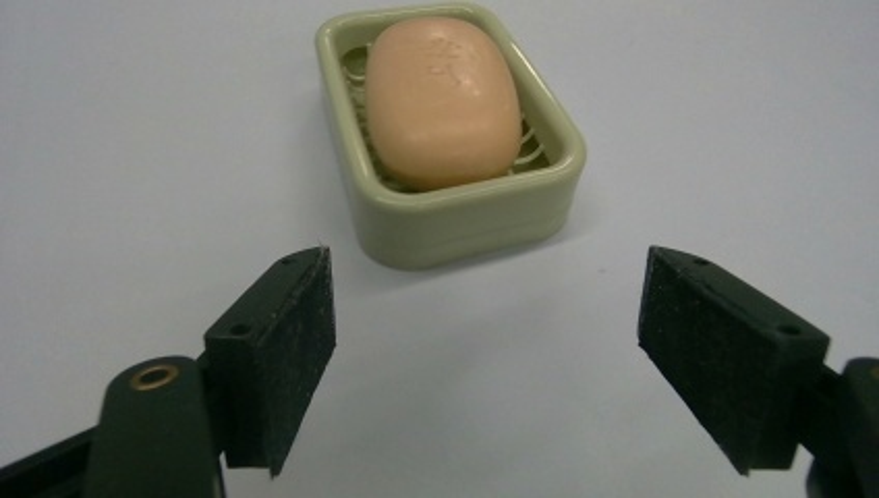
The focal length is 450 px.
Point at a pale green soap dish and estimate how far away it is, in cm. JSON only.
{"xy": [467, 220], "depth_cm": 15.4}
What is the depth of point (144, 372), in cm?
6.6
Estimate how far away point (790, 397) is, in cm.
6.7
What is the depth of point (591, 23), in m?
0.271
